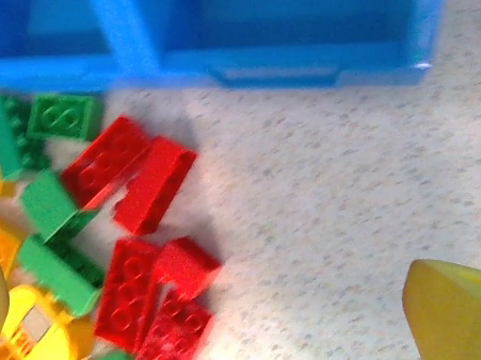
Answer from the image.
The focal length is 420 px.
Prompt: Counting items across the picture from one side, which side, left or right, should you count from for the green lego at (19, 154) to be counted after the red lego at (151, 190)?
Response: right

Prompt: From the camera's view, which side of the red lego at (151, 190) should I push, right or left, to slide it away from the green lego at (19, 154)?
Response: left

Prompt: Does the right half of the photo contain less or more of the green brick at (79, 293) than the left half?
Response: less

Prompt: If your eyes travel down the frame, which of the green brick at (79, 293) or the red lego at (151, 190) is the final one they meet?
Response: the green brick

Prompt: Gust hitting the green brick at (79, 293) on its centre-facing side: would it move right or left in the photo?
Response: left

